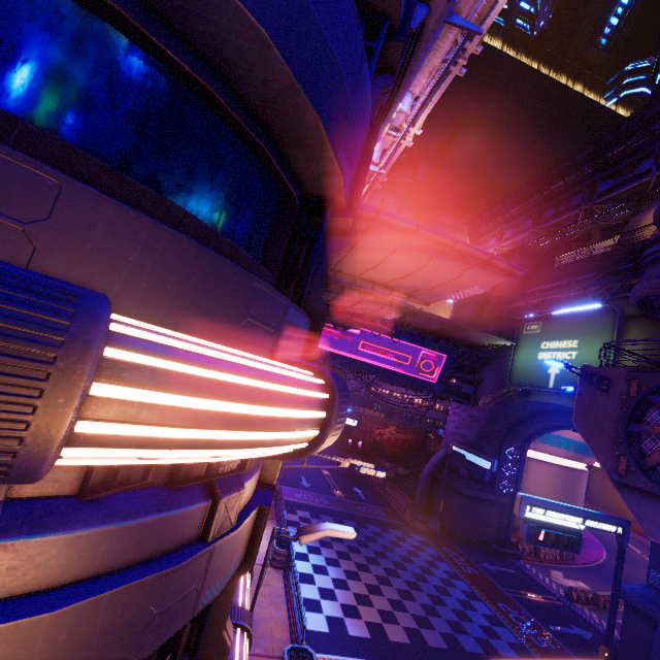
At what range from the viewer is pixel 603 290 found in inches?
779

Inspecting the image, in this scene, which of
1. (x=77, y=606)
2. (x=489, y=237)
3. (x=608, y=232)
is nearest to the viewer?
(x=77, y=606)

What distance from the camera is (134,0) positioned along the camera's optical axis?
7.64 feet

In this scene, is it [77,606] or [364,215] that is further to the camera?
[364,215]

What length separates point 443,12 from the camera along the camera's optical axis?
629 centimetres

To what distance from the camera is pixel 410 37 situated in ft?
21.6

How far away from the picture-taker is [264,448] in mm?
2307

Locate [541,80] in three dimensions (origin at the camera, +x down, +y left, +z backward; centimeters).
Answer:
(-5203, -4427, -6894)

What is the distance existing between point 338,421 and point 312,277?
258 centimetres

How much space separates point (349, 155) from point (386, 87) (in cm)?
264

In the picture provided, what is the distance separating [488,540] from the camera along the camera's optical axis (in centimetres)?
2736

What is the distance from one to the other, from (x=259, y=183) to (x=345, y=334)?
22955 mm

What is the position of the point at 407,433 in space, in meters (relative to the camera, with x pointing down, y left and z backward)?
(16.14, -12.13, -51.41)

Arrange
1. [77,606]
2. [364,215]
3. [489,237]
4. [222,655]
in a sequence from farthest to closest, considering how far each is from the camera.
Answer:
1. [489,237]
2. [364,215]
3. [222,655]
4. [77,606]

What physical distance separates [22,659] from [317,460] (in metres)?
40.0

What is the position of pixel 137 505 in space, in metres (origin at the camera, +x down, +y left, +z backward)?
(1.32, 1.44, -2.47)

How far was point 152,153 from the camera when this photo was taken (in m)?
2.66

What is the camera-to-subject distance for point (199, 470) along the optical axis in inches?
121

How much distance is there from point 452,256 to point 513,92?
275 feet

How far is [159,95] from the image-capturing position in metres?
2.66

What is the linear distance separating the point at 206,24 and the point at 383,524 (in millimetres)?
29467

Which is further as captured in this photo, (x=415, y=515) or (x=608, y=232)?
(x=608, y=232)
